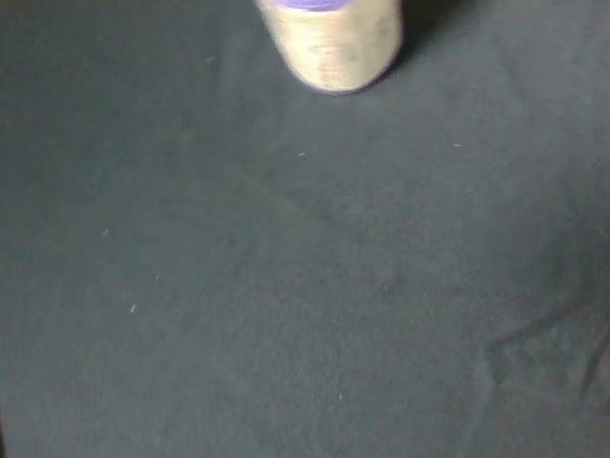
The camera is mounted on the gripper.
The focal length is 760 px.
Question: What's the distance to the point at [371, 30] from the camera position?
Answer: The point at [371, 30] sits about 34.8cm away.

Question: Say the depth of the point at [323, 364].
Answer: Approximately 39.6cm.

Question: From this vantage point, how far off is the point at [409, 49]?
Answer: The point at [409, 49] sits about 41.1cm away.

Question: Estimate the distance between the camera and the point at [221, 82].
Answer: It's roughly 43.2cm from the lens.

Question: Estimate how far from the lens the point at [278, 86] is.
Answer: Looks like 42.5cm.

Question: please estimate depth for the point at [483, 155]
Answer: About 39.6cm.

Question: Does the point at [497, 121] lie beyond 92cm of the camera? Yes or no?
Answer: no

